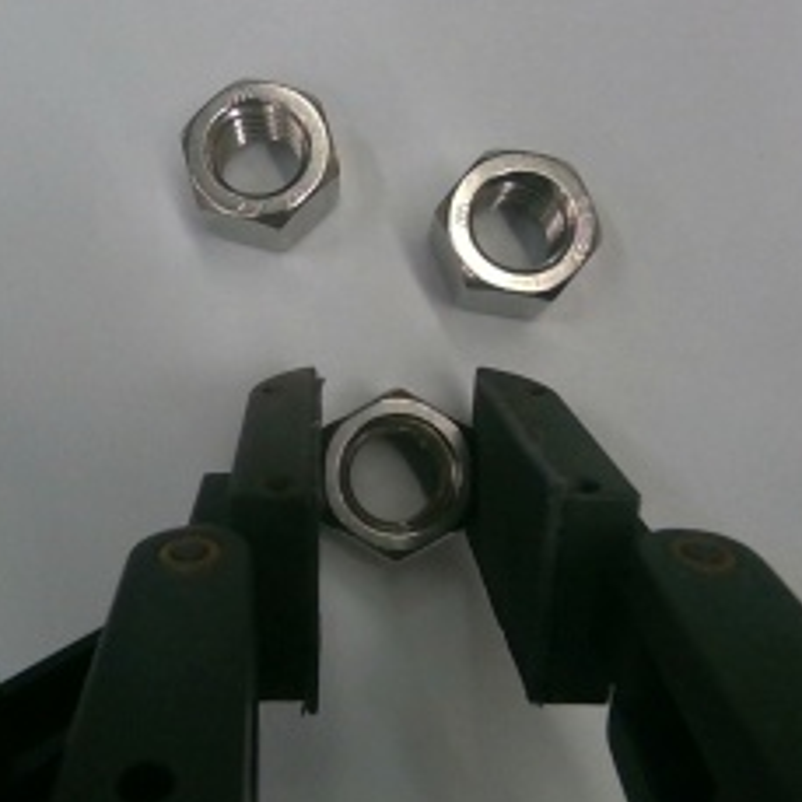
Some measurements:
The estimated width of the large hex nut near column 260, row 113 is 0.8 inches.
